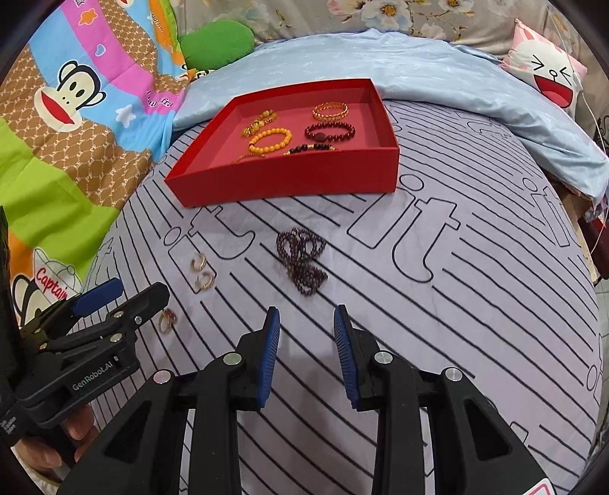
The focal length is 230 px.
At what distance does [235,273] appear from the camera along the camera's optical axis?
0.200 metres

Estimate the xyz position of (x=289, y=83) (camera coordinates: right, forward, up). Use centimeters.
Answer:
(-3.3, 37.1, 33.9)

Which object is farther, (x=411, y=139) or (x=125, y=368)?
(x=411, y=139)

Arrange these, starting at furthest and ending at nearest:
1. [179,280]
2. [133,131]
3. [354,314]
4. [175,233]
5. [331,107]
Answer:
[133,131] → [331,107] → [175,233] → [179,280] → [354,314]

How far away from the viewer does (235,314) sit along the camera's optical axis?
0.178m

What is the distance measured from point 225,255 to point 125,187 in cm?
31.7

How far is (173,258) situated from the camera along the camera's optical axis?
0.224 metres

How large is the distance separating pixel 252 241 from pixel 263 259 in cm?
2.4

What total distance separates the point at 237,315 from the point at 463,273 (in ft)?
0.601

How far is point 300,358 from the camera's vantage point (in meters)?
0.153

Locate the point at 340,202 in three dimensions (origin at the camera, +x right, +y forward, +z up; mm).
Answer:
(33, 217, 51)

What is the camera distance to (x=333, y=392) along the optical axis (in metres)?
0.136

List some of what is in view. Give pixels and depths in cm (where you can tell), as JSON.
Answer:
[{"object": "dark beaded necklace", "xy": [303, 261]}, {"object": "striped grey bedsheet", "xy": [476, 305], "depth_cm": 14.2}, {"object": "red tray", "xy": [289, 185], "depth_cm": 21.8}]

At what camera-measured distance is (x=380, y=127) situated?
0.820 ft

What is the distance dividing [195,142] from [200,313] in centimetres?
22.7

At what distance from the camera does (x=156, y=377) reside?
6.2 centimetres

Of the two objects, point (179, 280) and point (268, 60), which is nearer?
point (179, 280)

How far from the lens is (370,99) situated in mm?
313
